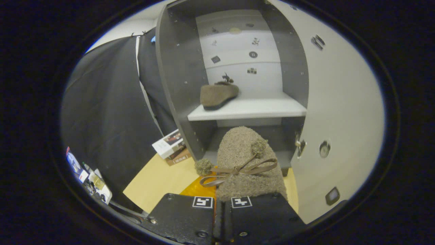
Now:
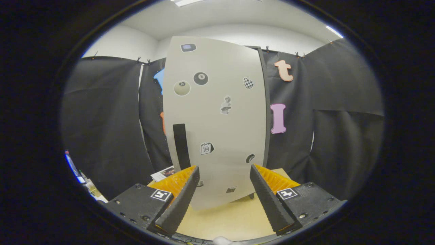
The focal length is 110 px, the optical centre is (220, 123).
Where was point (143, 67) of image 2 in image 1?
[139, 38]
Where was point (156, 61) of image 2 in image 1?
[151, 30]
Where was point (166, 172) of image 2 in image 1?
[170, 137]
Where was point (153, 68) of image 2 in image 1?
[150, 36]
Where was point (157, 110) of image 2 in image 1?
[158, 68]
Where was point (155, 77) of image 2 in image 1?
[152, 41]
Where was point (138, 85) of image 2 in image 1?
[136, 54]
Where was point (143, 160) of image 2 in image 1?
[150, 129]
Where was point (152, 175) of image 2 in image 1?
[153, 145]
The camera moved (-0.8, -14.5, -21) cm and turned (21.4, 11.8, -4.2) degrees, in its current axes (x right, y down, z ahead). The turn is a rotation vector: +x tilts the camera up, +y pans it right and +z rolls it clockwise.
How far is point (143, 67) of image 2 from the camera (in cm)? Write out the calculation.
In image 1: (139, 38)
Lens distortion: too large to triangulate
Depth by eye ≈ 81.3 cm
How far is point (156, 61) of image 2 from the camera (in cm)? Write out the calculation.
In image 1: (151, 30)
Lens distortion: too large to triangulate
Depth by eye ≈ 82.7 cm
